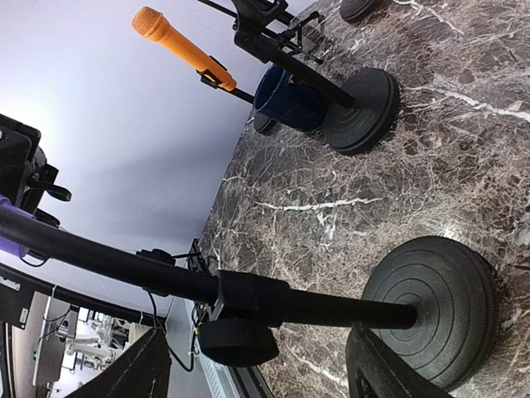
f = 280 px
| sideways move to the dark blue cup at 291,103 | 4.4 centimetres right |
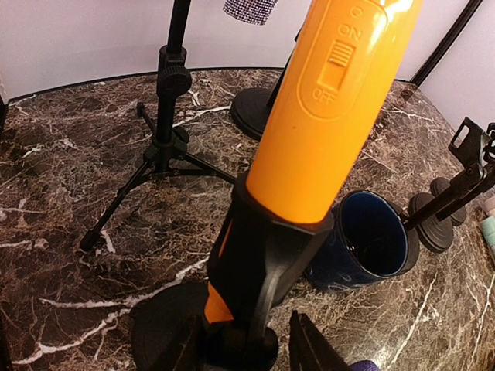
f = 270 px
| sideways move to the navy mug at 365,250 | 13.8 centimetres right |
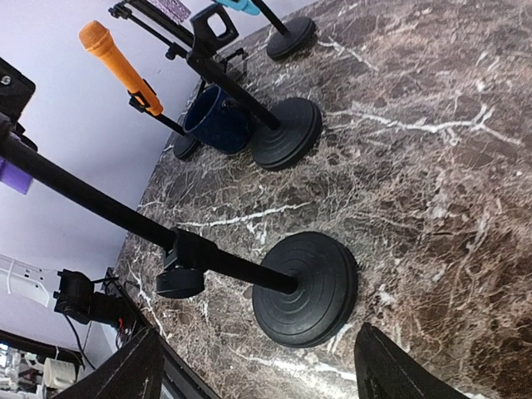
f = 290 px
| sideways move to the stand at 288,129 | 3.6 centimetres right |
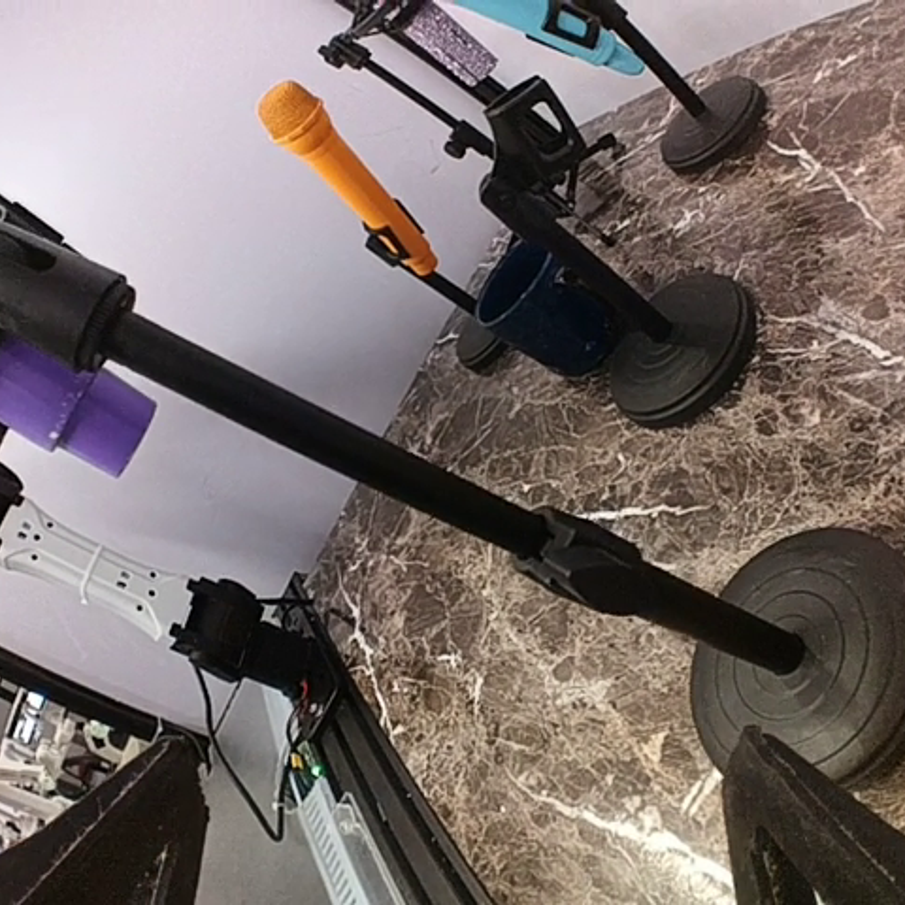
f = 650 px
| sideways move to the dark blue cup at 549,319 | 5.8 centimetres right |
